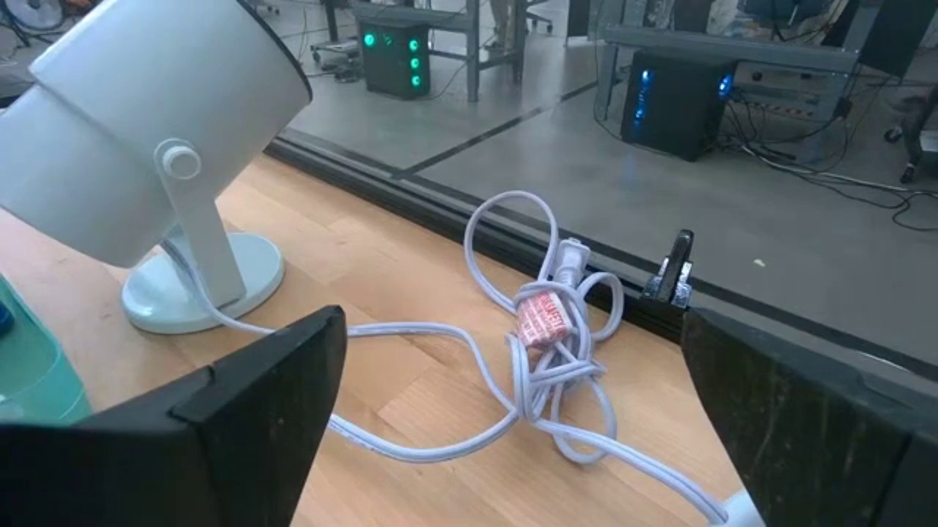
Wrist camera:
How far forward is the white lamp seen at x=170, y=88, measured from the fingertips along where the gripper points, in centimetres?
around 15.9 cm
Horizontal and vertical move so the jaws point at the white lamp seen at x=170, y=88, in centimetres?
left: 16.2 cm, up: 5.6 cm
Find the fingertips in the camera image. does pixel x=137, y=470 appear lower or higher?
lower
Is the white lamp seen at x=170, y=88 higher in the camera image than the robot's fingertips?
yes
